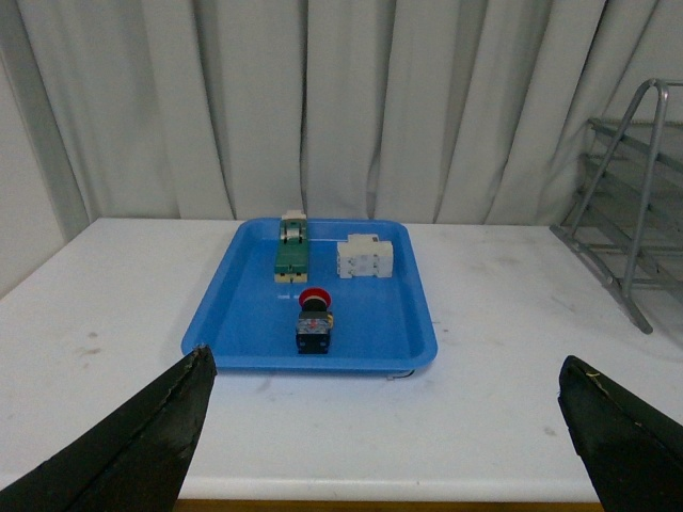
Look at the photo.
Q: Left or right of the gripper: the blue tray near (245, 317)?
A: Left
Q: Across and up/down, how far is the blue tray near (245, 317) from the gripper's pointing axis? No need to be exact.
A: 12 cm to the left; 25 cm down
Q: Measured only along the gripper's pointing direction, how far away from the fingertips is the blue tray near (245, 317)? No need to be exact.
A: 34 cm
